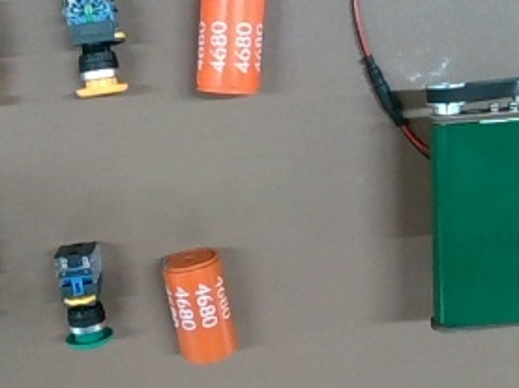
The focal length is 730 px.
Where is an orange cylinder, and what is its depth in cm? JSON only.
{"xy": [193, 272], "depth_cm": 54.7}
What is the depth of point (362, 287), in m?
0.59
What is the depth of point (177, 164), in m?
0.57
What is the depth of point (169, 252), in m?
0.59
